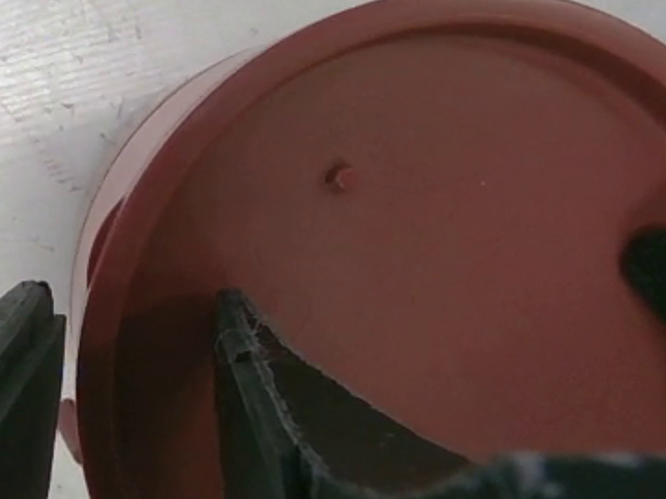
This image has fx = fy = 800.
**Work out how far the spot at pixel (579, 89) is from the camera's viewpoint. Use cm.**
~16.4 centimetres

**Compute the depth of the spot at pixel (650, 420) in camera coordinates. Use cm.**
~18.2 centimetres

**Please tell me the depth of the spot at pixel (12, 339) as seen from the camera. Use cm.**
~10.4 centimetres

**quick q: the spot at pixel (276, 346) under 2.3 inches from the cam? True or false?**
false

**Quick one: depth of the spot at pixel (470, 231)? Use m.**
~0.164 metres

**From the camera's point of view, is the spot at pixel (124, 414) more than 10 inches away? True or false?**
false

